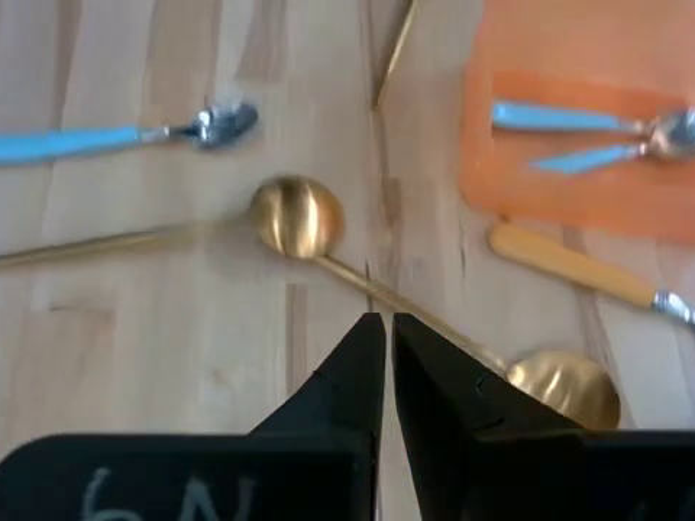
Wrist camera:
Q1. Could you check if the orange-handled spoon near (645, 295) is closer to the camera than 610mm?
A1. Yes.

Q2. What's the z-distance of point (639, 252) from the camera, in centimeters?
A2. 28cm.

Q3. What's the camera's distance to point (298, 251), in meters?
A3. 0.25m.

